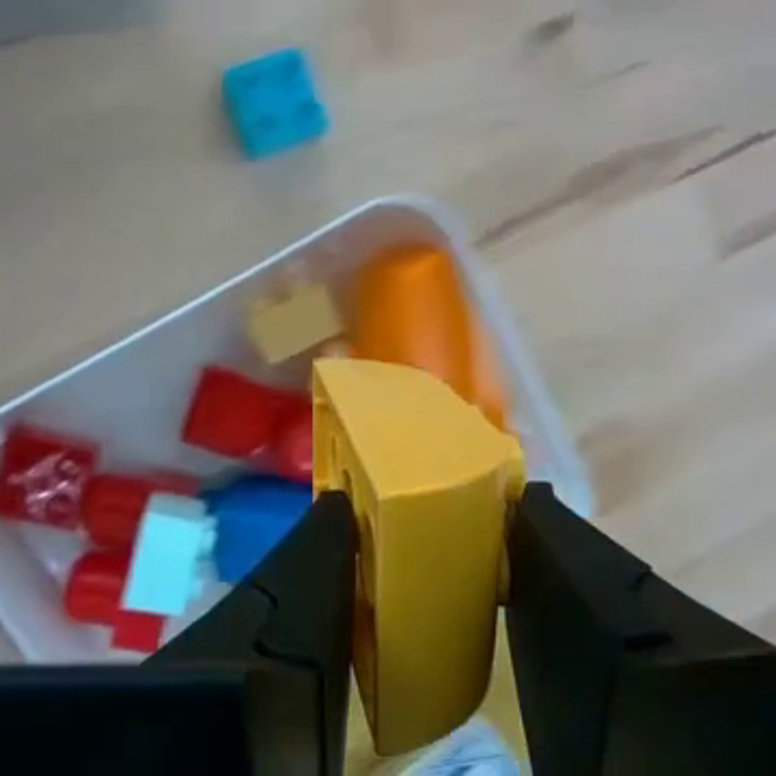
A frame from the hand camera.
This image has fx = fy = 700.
Pulled directly away from the camera, would the blue block at (272, 104) lead the way ahead of the yellow block at (412, 451)? Answer: yes
Turned a quarter turn counterclockwise, would the yellow block at (412, 451) sit above the blue block at (272, 104) in the picture? Answer: yes
Someone behind the camera is looking at the yellow block at (412, 451). Which way should they turn their head to see the blue block at (272, 104), right or left? Answer: left
